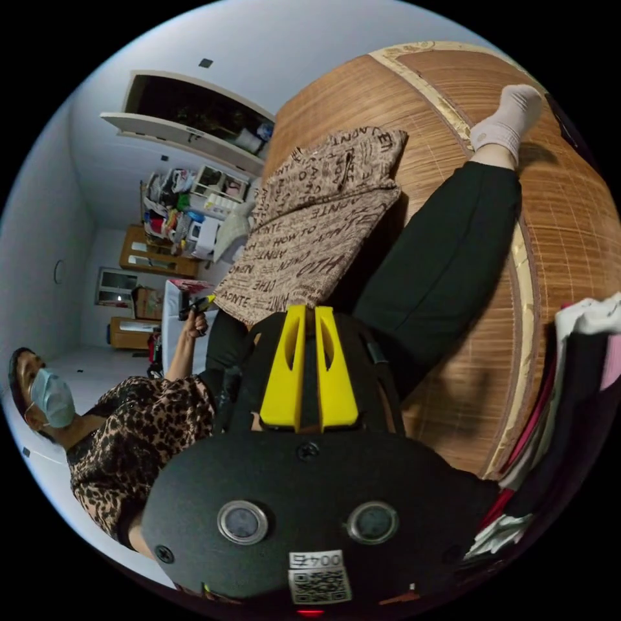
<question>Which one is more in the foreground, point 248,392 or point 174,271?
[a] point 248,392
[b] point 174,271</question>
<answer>[a] point 248,392</answer>
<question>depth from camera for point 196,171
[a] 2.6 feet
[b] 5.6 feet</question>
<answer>[b] 5.6 feet</answer>
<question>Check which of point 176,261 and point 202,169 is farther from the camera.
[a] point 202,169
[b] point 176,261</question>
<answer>[b] point 176,261</answer>
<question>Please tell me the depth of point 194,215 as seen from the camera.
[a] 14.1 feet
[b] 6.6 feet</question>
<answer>[b] 6.6 feet</answer>
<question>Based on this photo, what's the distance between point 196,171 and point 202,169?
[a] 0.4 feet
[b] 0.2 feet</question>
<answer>[a] 0.4 feet</answer>
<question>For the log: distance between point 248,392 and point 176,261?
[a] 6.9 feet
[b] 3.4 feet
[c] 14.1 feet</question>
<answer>[c] 14.1 feet</answer>
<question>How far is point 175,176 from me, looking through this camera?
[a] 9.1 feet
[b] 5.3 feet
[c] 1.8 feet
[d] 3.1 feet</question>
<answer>[b] 5.3 feet</answer>
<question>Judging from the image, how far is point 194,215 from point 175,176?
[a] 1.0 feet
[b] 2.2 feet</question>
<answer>[b] 2.2 feet</answer>
